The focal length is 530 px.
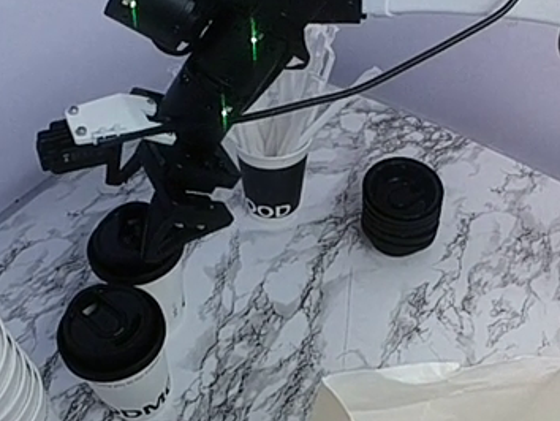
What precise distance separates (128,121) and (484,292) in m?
0.418

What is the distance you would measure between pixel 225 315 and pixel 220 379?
75 millimetres

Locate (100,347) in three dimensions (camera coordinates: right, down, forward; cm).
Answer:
(-13.4, 9.9, 37.2)

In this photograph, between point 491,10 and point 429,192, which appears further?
point 429,192

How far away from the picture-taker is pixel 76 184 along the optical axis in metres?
0.695

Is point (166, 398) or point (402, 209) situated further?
point (402, 209)

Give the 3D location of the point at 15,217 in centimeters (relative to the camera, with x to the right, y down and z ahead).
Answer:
(-35.1, 0.2, 65.2)

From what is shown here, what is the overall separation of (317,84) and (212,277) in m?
0.236

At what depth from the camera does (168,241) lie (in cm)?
41.8

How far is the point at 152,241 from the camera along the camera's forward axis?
39.4 centimetres

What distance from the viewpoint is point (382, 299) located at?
0.556 m

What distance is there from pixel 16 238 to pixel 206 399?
1.114ft

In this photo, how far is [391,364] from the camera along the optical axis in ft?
1.637

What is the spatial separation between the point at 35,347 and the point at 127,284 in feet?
0.544

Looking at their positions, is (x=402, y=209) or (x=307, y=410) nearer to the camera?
(x=307, y=410)

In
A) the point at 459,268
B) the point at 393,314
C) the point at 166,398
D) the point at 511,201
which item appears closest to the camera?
the point at 166,398

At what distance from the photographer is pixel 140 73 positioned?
802 mm

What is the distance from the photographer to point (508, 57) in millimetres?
742

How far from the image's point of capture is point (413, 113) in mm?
903

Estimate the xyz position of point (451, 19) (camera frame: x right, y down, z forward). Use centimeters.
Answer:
(26.0, -29.8, 76.3)

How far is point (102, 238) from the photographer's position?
1.488ft

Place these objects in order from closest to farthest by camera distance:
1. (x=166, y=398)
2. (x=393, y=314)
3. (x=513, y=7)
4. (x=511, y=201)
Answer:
1. (x=513, y=7)
2. (x=166, y=398)
3. (x=393, y=314)
4. (x=511, y=201)

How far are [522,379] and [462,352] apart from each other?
0.316m
